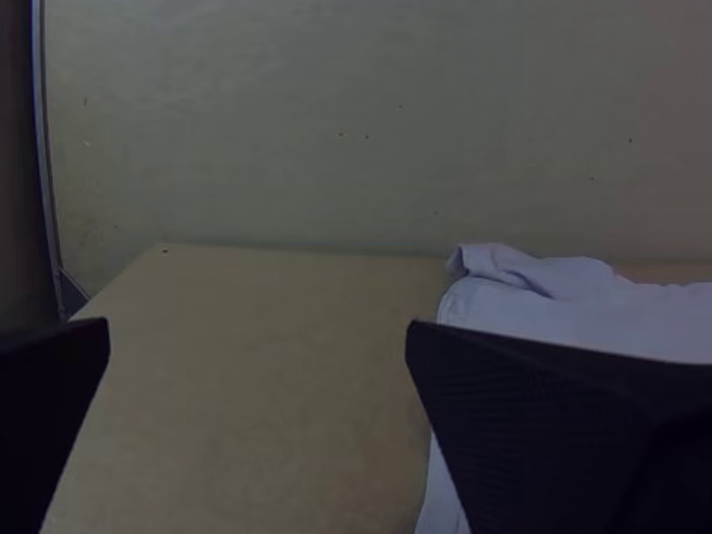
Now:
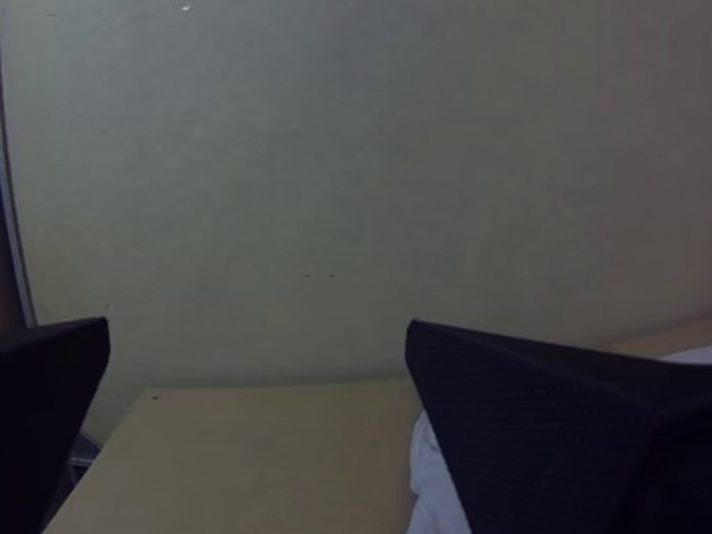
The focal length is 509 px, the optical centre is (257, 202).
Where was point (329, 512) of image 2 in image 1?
[343, 366]
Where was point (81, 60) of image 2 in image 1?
out of view
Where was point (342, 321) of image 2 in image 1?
[372, 190]
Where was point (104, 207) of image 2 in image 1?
[137, 47]
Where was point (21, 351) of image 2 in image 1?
on the gripper
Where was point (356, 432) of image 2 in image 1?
[377, 295]
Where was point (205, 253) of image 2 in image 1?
[236, 102]
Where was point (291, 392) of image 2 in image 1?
[311, 253]
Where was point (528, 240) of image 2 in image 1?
[571, 135]
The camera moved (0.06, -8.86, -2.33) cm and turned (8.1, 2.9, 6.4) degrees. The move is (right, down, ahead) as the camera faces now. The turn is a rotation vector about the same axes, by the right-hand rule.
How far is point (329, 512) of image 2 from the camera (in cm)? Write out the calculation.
Match in image 1: (343, 366)
Lens distortion: too large to triangulate
Depth by eye ≈ 33.2 cm
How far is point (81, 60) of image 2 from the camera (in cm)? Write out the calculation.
Match in image 1: out of view, so can't triangulate
Depth by eye ≈ 57.1 cm
